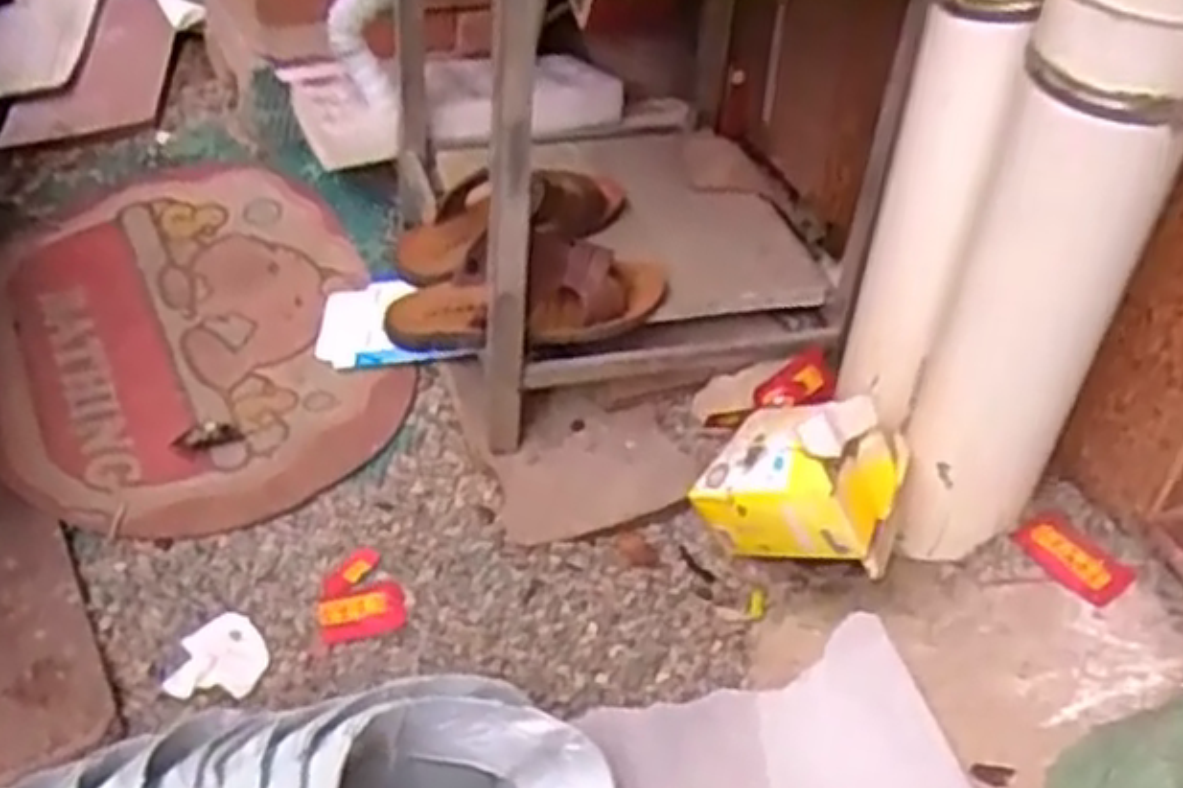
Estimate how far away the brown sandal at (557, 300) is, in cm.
106.4
